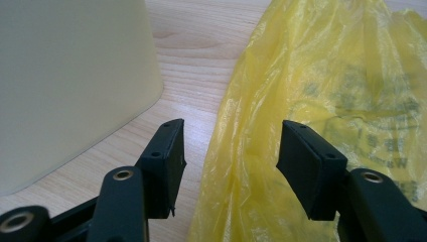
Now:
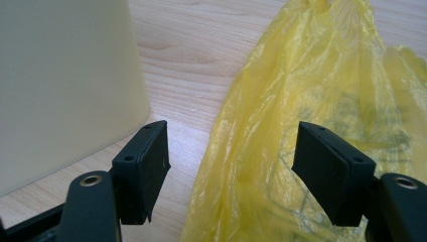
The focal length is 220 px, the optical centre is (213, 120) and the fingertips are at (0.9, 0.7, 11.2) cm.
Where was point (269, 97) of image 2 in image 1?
[273, 72]
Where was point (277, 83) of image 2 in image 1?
[281, 58]
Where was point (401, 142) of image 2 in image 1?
[410, 109]
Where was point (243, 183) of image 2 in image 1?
[252, 155]
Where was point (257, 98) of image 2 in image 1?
[261, 75]
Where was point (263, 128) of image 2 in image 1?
[269, 103]
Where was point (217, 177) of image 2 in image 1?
[226, 152]
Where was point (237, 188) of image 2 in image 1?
[246, 160]
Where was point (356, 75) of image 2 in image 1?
[361, 45]
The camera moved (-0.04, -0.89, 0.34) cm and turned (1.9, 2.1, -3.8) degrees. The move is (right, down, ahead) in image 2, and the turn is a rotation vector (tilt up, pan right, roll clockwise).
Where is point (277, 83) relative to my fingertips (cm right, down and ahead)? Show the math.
Same point in image 1: (281, 58)
Lens distortion: small
With the camera's turn undone = (281, 58) rotated by (-1.9, -2.1, 3.8) degrees = (275, 71)
Shift in y = 71 - 83 = -12 px
Pixels from centre = 71 - 120 = -49 px
Depth = (focal length · move down - pixels from centre · move ahead) / shift = (220 · (-0.89) - (-49) · 0.34) / (-12) = (-195.8 - (-16.66)) / (-12) = -179.14 / (-12) = 14.9 cm
Right of the camera = (x - centre x) · depth / focal length = (277 - 213) · 14.9 / 220 = 4.3 cm
Down from the camera = (y - centre y) · depth / focal length = (83 - 120) · 14.9 / 220 = -2.5 cm
Offset = (right, down, depth) - fingertips = (4.3, -2.5, 14.9) - (0.9, 0.7, 11.2) = (3.4, -3.2, 3.7) cm
Between the fingers? no
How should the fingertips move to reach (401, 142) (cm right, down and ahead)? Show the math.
Same point in image 1: (410, 109)
Lens distortion: small
With the camera's turn undone = (410, 109) rotated by (-1.9, -2.1, 3.8) degrees = (396, 129)
Shift in y = 129 - 142 = -13 px
Pixels from centre = 129 - 120 = 9 px
Depth = (focal length · move down - pixels from centre · move ahead) / shift = (220 · (-0.89) - 9 · 0.34) / (-13) = (-195.8 - 3.06) / (-13) = -198.86 / (-13) = 15.3 cm
Right of the camera ≈ 13.3 cm
Down from the camera ≈ 1.5 cm
Offset = (right, down, depth) - fingertips = (13.3, 1.5, 15.3) - (0.9, 0.7, 11.2) = (12.4, 0.8, 4.1) cm
Between the fingers? no
